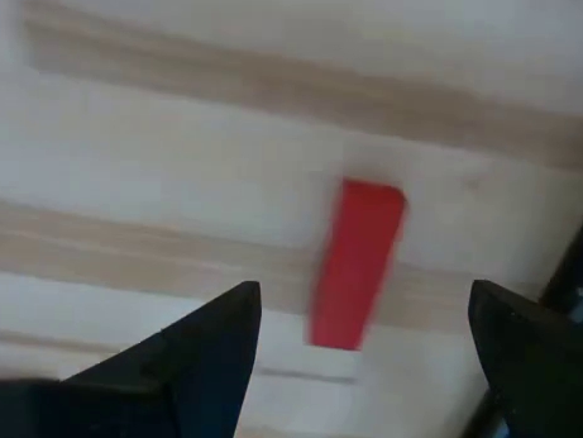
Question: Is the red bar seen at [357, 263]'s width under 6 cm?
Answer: yes

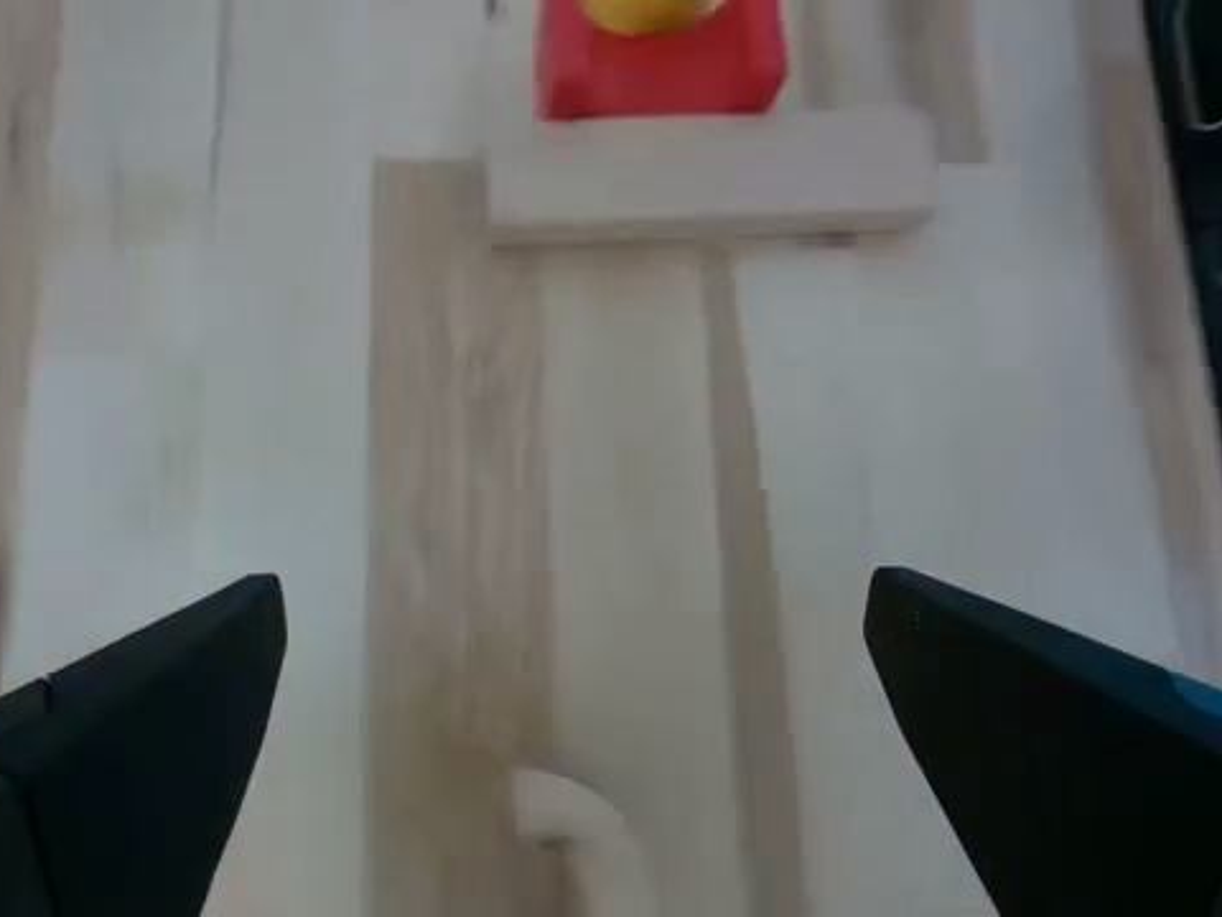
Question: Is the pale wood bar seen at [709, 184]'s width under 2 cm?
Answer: no

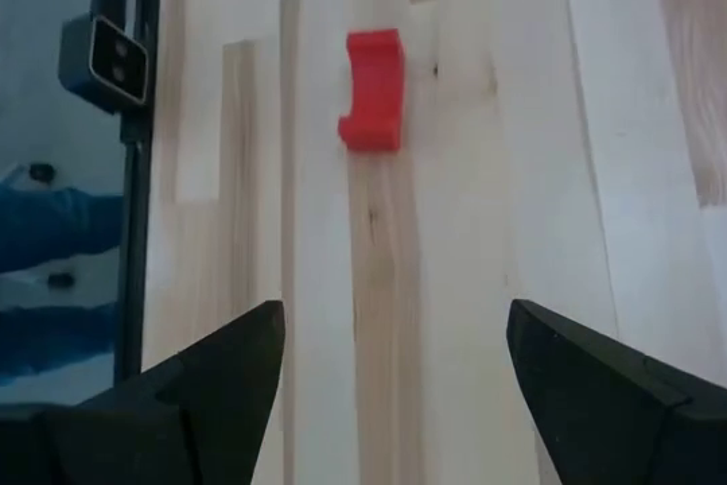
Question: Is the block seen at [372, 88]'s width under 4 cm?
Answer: yes

